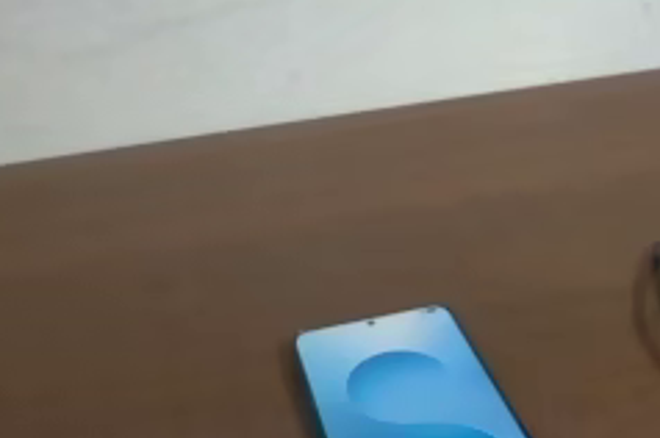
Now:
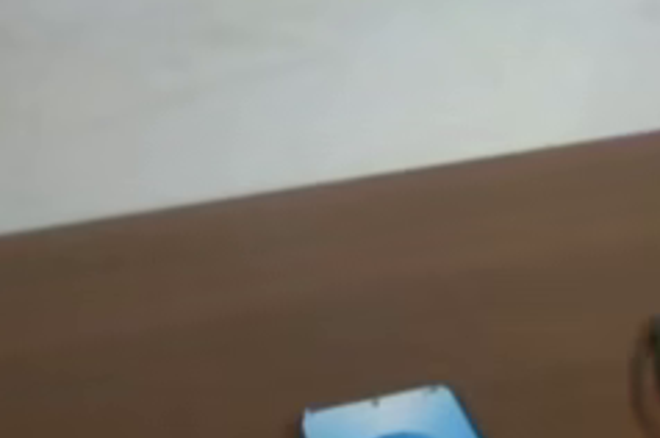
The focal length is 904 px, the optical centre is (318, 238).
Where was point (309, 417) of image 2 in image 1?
[303, 336]
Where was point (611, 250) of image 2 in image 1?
[613, 181]
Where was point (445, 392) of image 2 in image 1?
[442, 312]
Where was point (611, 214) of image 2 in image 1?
[613, 148]
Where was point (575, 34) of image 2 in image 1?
out of view
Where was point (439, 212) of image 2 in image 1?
[437, 145]
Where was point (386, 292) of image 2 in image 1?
[383, 220]
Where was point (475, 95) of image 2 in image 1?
[475, 29]
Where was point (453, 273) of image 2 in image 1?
[451, 202]
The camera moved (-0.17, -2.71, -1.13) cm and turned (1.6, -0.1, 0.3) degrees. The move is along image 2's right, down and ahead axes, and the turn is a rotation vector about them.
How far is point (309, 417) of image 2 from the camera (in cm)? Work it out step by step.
In image 1: (303, 336)
Lens distortion: small
Corrected for the turn = (303, 336) rotated by (-1.6, 0.1, -0.3) degrees = (305, 362)
Parallax in y = 362 - 417 = -55 px
Pixels from centre = 362 - 238 = 124 px
Depth = (focal length * move down - pixels from centre * move ahead) / parallax = (904 * (-2.71) - 124 * (-1.13)) / (-55) = (-2449.84 - (-140.12)) / (-55) = -2309.72 / (-55) = 42.0 cm
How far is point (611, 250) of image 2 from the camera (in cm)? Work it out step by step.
In image 1: (613, 181)
Lens distortion: small
Corrected for the turn = (613, 181) rotated by (-1.6, 0.1, -0.3) degrees = (614, 205)
Parallax in y = 205 - 250 = -45 px
Pixels from centre = 205 - 238 = -33 px
Depth = (focal length * move down - pixels from centre * move ahead) / parallax = (904 * (-2.71) - (-33) * (-1.13)) / (-45) = (-2449.84 - 37.29) / (-45) = -2487.13 / (-45) = 55.3 cm
